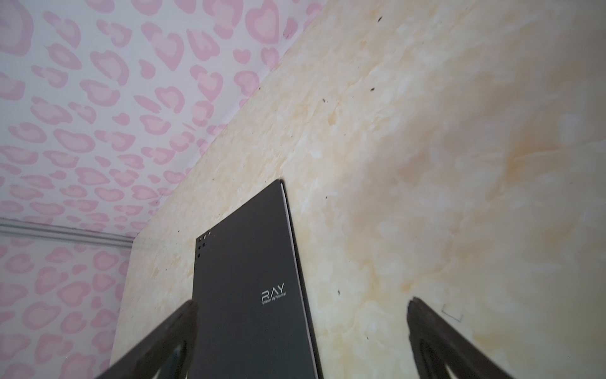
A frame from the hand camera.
Operator: State how much farther from the camera the folder at column 242, row 279 is than the spot at column 429, row 34. [centimeters]
Robot: 8
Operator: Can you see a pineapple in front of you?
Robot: No, there isn't one.
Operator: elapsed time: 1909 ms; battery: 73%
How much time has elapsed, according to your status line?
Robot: 1909 ms
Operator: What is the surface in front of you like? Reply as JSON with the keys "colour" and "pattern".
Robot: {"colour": "cream", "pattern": "marbled"}
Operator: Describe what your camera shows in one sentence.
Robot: A flat, dark rectangular object marked 'RAY' lies on a cream, marble-patterned surface beside a covering printed with pink hearts, with two dark gripper fingers at the bottom edge.
